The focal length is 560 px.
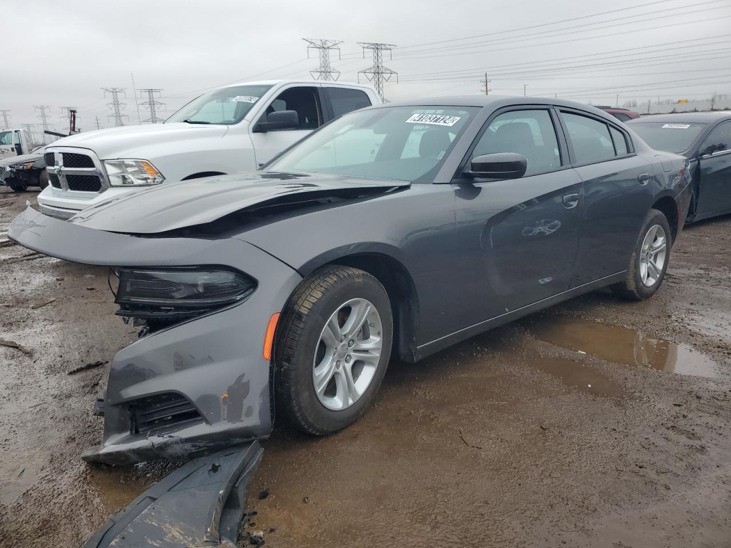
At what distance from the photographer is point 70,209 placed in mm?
5297

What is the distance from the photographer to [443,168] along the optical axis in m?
2.99

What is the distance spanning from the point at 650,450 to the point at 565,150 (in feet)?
6.65

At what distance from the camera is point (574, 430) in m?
2.64

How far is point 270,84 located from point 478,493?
542 cm

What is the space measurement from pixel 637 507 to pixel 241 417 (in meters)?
1.52

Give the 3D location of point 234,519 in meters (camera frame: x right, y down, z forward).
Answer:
(-0.44, 0.81, 1.85)

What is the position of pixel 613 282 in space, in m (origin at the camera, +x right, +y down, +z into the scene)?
(1.89, 0.07, 4.23)

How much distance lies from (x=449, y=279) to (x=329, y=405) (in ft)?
2.91

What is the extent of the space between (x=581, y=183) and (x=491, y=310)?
3.86ft

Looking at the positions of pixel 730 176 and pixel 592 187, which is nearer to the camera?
pixel 592 187

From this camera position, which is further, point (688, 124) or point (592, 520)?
point (688, 124)

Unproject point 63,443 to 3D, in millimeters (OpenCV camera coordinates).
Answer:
(-1358, 762, 2504)

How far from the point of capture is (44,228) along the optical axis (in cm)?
229

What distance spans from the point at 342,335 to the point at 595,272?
2.30 metres

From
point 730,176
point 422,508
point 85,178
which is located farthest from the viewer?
point 730,176

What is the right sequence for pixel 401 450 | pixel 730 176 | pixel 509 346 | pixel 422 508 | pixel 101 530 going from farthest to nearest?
pixel 730 176
pixel 509 346
pixel 401 450
pixel 422 508
pixel 101 530

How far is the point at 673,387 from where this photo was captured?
311 cm

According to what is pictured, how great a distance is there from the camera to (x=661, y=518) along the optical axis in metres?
2.03

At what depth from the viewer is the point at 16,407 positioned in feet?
9.32

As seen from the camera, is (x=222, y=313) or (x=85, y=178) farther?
(x=85, y=178)

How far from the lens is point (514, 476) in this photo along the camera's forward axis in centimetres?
228

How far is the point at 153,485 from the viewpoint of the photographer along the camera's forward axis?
1.94 m
